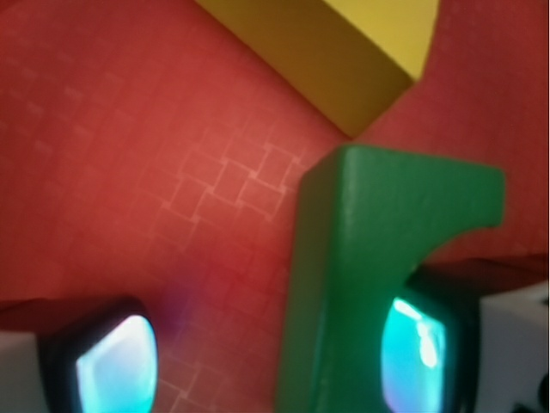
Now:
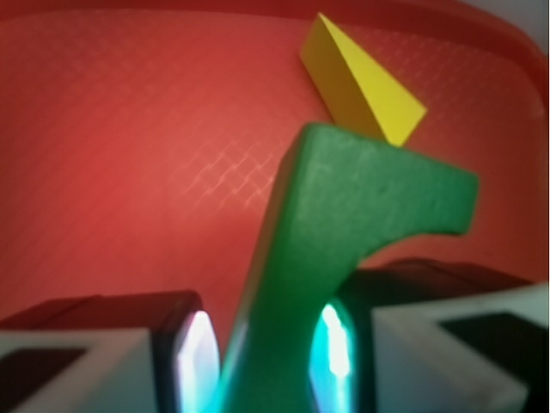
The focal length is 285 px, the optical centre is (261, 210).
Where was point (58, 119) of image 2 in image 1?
out of view
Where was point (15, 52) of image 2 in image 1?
out of view
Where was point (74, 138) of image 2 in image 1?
out of view
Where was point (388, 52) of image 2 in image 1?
out of view
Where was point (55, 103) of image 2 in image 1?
out of view
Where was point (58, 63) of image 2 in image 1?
out of view
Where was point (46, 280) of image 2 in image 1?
out of view
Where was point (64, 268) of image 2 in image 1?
out of view
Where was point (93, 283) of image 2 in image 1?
out of view
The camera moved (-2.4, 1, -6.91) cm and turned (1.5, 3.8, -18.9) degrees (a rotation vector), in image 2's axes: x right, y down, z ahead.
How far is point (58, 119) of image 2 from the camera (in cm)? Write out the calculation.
In image 1: out of view, so can't triangulate
Depth by eye ~ 12.7 cm
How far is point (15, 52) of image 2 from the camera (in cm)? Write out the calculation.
In image 1: out of view, so can't triangulate
Depth by eye ~ 12.3 cm
